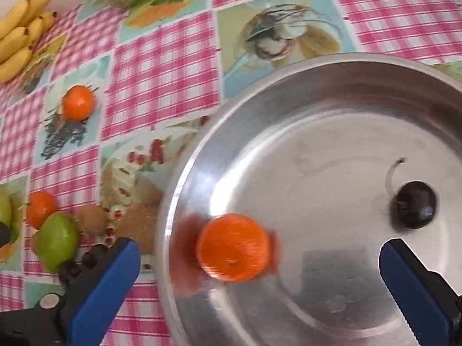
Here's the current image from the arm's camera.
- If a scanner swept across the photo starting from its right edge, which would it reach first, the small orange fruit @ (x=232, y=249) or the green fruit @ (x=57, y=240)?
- the small orange fruit
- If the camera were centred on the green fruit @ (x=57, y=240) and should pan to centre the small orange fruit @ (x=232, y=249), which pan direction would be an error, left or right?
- left
